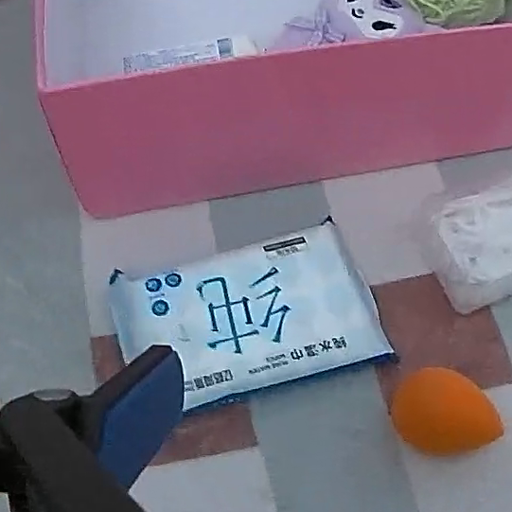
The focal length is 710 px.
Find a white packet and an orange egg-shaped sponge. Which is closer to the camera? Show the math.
White packet: at (505, 249), depth ≈ 35.2 cm
Orange egg-shaped sponge: at (444, 410), depth ≈ 29.3 cm
Depths: 29.3 < 35.2
Closer to the camera: orange egg-shaped sponge
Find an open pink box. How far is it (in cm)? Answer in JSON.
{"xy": [326, 140], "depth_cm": 35.7}
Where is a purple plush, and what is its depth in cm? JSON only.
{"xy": [359, 17], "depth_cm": 40.5}
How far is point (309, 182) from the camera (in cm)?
38.9
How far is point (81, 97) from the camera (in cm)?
27.8
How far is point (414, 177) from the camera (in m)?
0.399
